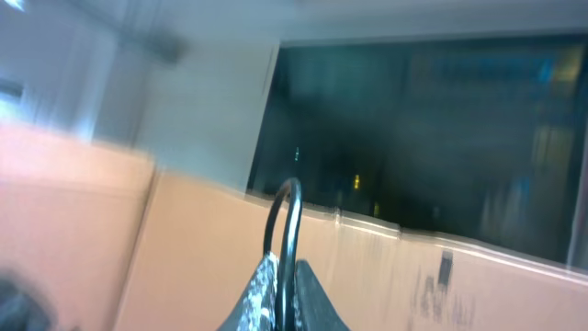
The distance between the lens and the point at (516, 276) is 48.5 cm.
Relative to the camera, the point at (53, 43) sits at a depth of 328.5 cm.
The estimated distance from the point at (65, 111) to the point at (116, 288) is 332.7 cm.
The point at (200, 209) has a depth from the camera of 92.8 cm.
